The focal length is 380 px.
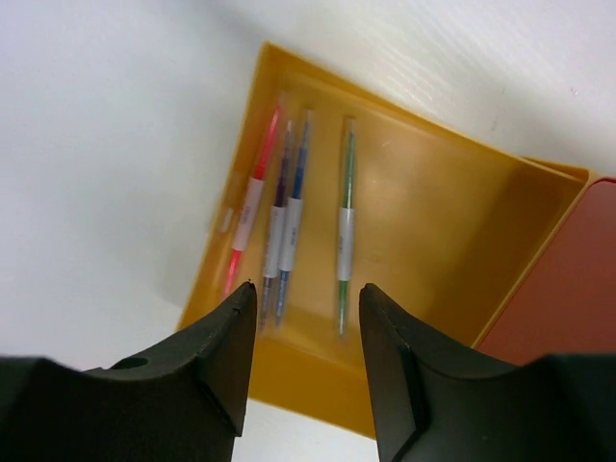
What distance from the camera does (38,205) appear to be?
24.5 centimetres

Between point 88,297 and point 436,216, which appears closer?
point 436,216

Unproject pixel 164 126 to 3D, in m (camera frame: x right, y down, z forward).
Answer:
(-0.092, -0.066, 0.229)

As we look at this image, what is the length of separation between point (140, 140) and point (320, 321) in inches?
6.59

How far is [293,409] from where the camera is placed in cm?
22.1

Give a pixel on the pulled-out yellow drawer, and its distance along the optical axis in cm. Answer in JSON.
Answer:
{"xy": [443, 231], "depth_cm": 24.5}

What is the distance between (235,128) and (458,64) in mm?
136

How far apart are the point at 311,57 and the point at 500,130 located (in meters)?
0.121

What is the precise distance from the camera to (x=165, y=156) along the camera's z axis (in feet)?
0.769

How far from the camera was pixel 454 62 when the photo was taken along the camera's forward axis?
216 millimetres

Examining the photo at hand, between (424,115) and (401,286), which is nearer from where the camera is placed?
(424,115)

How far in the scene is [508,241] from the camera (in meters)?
0.242

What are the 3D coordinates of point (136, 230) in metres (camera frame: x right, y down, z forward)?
(-0.118, -0.003, 0.250)

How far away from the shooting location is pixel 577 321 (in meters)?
0.142

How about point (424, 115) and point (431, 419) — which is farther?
point (424, 115)

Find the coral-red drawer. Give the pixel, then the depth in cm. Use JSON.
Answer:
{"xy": [568, 289], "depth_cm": 15.1}

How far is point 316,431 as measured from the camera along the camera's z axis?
301 mm

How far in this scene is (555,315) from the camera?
151mm
